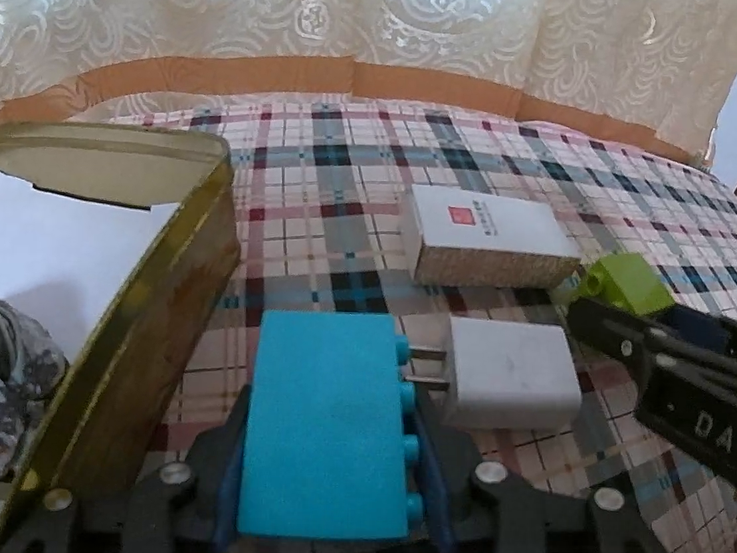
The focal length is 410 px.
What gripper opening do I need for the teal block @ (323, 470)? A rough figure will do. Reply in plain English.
The width across the teal block @ (323, 470) works out to 4 cm.

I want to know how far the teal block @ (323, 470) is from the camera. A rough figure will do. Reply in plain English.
The estimated depth of the teal block @ (323, 470) from the camera is 9 cm.

